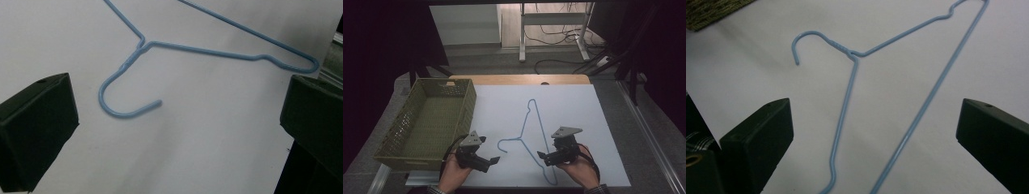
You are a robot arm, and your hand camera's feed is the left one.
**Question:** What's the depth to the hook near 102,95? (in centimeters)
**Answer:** 19.7 centimeters

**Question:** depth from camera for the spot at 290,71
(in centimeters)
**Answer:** 25.7 centimeters

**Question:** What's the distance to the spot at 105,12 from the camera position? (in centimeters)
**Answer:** 25.8 centimeters

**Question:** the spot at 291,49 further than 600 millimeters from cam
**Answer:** no

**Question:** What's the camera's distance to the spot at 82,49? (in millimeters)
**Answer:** 222 millimeters

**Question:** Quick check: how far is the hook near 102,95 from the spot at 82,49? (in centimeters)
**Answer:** 6.4 centimeters

